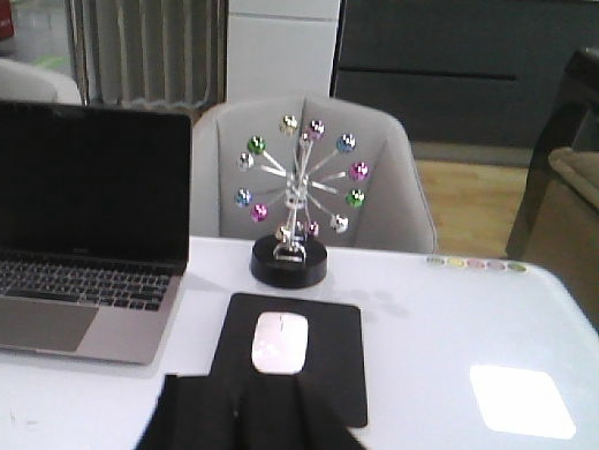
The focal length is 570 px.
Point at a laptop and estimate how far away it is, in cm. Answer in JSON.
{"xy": [75, 268], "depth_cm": 75.4}
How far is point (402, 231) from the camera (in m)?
0.879
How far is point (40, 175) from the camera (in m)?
0.751
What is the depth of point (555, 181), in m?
1.504
